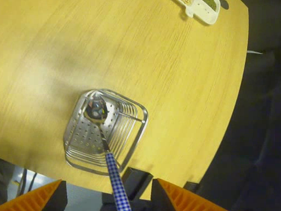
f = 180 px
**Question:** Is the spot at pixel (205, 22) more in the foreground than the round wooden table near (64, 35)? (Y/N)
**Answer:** N

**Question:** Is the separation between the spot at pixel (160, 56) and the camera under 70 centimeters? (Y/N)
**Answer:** Y

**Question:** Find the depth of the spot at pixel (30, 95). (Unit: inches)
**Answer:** 9.3 inches

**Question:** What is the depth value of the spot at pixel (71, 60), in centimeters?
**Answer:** 25.9 centimeters

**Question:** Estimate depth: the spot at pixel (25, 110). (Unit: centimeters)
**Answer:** 23.4 centimeters

